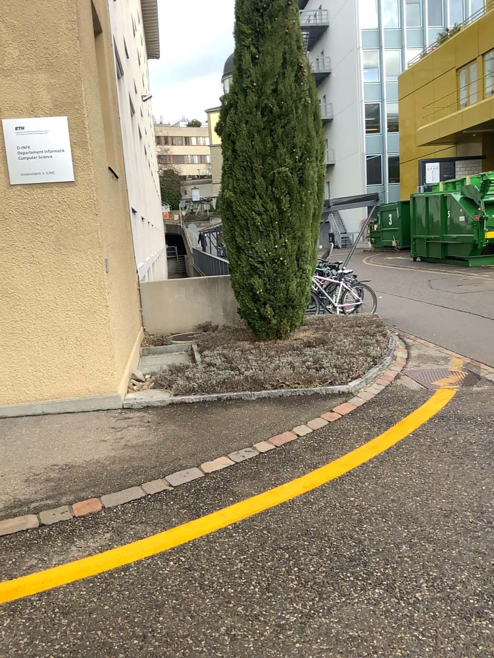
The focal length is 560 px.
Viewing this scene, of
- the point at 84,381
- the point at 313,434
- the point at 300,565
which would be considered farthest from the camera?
the point at 84,381

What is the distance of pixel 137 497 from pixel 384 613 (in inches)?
62.7

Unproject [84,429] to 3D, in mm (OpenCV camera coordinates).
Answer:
(-1271, 785, 4380)

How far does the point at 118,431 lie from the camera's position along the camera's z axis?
14.2 feet

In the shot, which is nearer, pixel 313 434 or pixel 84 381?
pixel 313 434

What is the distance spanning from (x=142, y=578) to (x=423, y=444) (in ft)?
7.20

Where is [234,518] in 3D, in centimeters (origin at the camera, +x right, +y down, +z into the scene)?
(-7, 102, 301)

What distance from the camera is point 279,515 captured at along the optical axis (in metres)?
3.06

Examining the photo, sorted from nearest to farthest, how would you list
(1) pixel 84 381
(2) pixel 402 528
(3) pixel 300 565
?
1. (3) pixel 300 565
2. (2) pixel 402 528
3. (1) pixel 84 381

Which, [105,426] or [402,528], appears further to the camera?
[105,426]

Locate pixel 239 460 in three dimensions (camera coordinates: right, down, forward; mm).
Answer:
(-50, 892, 3790)

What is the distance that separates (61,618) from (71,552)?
1.54 feet

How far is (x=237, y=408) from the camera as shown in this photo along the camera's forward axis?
15.8ft

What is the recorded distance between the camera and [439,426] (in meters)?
4.19

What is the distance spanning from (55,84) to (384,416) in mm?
3738

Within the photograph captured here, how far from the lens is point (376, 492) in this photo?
327 cm

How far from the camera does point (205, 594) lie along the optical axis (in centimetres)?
241

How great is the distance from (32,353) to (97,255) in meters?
0.99

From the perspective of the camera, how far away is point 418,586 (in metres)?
2.42

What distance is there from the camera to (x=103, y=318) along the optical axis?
4795 millimetres

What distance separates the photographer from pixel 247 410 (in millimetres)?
4736

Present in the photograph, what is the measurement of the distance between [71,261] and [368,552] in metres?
3.27

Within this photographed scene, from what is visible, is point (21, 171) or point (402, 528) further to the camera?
point (21, 171)
